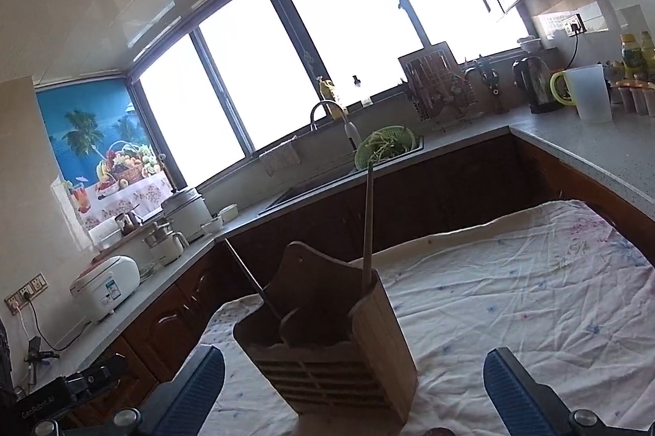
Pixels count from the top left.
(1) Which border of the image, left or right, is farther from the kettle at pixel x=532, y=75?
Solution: left
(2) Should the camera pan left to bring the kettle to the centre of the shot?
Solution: no
